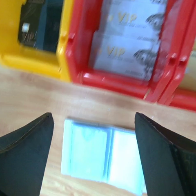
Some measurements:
What's the distance between the gripper's fingertips and the card holder near (102, 153)? I need it in centimetres.
=> 15.7 cm
